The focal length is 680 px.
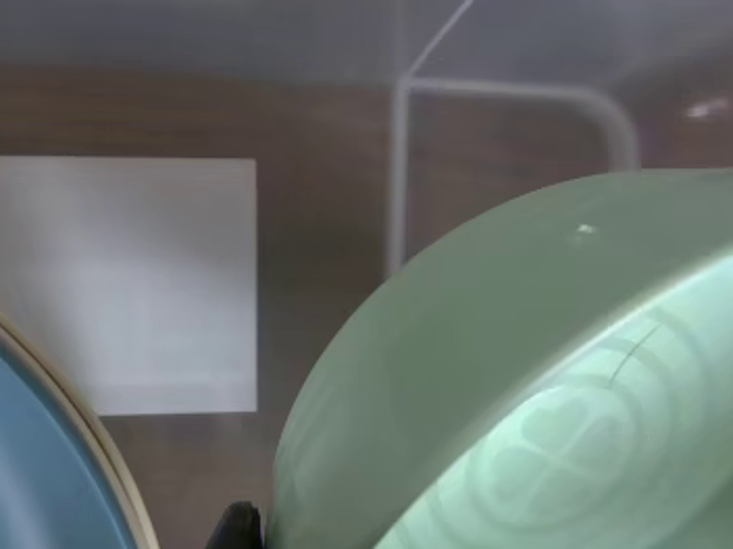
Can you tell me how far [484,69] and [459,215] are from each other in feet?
0.144

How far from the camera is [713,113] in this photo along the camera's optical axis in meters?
0.232

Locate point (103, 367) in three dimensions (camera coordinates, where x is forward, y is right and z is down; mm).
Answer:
(180, -73, 26)

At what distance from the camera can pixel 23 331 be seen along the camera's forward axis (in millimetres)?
173

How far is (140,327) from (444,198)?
0.096 meters

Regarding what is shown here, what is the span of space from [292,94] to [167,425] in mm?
101

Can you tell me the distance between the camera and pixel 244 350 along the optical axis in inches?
7.53

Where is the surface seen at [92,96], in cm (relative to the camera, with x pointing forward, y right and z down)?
(17.8, -7.5, -4.9)

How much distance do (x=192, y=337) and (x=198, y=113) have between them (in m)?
0.063

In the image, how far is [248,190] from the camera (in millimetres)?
190

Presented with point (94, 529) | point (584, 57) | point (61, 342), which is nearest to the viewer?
point (94, 529)

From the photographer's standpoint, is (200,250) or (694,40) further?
(694,40)

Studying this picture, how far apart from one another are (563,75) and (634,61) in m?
0.025

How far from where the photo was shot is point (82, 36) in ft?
0.579

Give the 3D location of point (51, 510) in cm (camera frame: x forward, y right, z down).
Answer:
(14.1, -7.0, 5.3)

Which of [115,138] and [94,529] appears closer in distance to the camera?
[94,529]

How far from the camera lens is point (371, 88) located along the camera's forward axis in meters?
0.199

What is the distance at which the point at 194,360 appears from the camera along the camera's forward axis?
0.187m

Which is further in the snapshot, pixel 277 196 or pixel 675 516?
pixel 277 196

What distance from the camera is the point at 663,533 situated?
140 mm

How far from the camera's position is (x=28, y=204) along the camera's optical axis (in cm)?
17.3

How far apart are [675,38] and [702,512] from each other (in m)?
0.152

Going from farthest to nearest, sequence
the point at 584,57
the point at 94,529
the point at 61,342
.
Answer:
the point at 584,57 > the point at 61,342 > the point at 94,529
